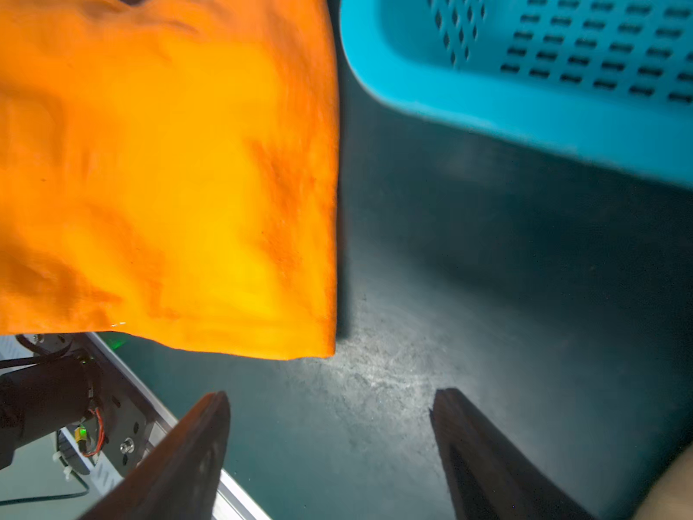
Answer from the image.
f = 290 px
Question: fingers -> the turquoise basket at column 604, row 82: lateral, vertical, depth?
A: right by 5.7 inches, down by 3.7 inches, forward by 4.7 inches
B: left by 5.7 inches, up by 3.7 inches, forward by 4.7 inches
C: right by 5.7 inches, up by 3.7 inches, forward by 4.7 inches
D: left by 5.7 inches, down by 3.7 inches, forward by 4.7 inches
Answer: C

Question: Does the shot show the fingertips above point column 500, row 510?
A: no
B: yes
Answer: B

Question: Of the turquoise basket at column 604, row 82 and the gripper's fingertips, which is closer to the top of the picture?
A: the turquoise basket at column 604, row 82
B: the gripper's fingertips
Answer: A

